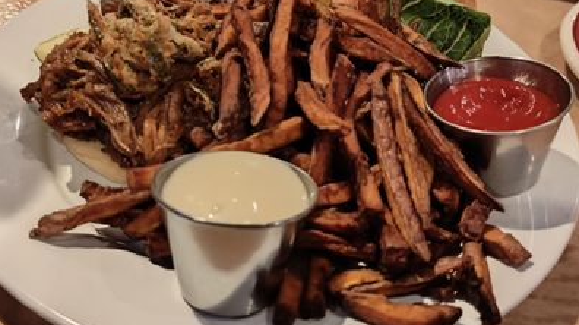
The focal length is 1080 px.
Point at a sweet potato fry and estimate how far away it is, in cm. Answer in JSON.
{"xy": [395, 174], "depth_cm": 43.6}
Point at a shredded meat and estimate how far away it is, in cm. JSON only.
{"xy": [132, 79], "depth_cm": 49.3}
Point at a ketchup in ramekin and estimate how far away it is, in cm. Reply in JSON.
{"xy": [500, 116], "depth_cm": 46.6}
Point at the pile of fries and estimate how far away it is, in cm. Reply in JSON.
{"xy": [347, 148], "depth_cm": 44.1}
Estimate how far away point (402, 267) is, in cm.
42.1
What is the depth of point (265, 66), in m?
0.467
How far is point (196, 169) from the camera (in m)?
0.423
